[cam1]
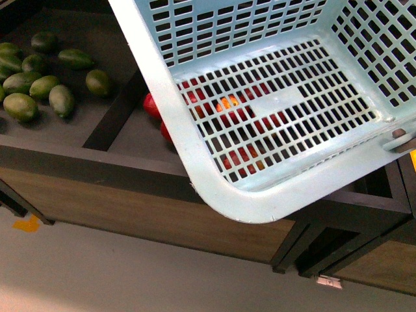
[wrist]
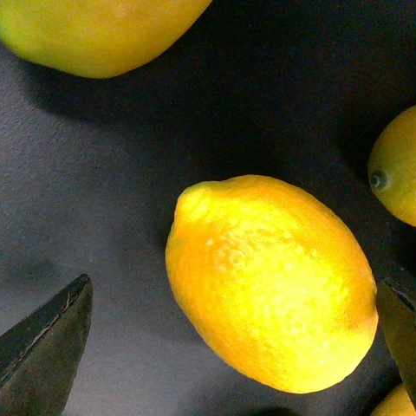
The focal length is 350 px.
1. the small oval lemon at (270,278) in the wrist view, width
Approximately 7.7 centimetres
